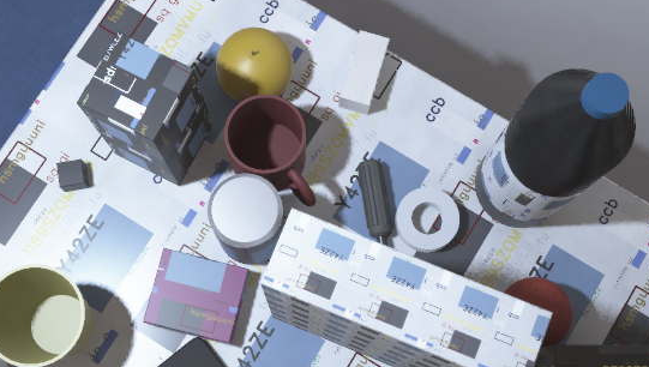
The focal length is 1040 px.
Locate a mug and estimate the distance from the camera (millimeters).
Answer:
[269, 143], 1039 millimeters

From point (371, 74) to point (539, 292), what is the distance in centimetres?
26.5

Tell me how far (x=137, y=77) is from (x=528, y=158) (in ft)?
1.076

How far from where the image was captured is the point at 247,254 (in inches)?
37.24

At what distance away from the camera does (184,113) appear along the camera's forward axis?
0.908m

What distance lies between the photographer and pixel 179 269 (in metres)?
0.985

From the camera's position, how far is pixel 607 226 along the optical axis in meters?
1.031

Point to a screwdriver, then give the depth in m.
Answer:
[374,199], 1.009 m

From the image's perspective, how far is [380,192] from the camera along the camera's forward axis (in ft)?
3.318

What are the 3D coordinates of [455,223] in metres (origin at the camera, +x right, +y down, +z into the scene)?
(0.127, 0.039, 1.010)

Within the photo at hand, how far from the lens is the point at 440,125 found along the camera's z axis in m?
1.050

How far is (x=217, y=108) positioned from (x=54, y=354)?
0.949 feet

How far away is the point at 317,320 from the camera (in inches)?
32.82

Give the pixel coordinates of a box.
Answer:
[148, 108]

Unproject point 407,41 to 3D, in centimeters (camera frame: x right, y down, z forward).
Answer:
(12.7, -21.8, 160.0)

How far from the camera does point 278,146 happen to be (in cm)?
103.8

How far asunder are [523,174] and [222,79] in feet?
1.031
